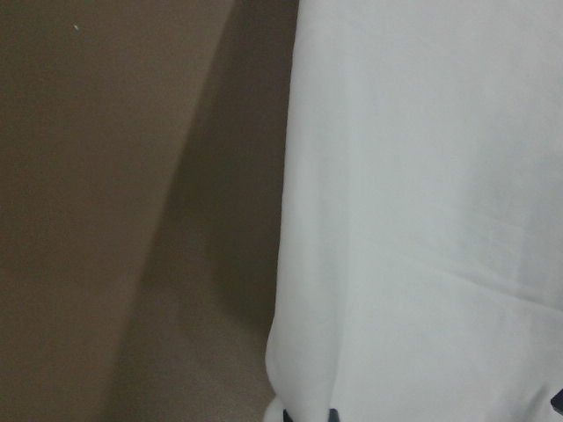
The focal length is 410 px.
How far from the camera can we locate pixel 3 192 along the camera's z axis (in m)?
0.179

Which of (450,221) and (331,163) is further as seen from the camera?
(450,221)

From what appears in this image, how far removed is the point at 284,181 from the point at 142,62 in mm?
87

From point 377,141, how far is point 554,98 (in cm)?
13.9

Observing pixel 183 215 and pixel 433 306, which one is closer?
pixel 183 215

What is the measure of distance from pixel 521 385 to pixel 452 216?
0.422ft

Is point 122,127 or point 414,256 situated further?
point 414,256

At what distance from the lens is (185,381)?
209 millimetres

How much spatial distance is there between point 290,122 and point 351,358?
127 mm

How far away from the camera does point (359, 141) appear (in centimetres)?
22.1

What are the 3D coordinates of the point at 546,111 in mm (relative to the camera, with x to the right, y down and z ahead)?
(173, -67, 266)

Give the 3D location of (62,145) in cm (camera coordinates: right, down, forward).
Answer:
(-9.9, -3.1, 18.5)

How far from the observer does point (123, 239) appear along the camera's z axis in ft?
0.642

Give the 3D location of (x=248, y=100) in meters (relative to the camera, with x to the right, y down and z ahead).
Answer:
(-0.017, -0.058, 0.209)

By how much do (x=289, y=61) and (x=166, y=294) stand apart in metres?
0.135

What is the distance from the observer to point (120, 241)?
19.5 cm

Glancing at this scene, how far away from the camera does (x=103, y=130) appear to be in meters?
0.190

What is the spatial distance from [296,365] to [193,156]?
0.109 m

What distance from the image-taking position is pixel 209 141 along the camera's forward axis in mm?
205

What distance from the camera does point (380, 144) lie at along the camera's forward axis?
226 mm

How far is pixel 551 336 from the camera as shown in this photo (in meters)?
0.276
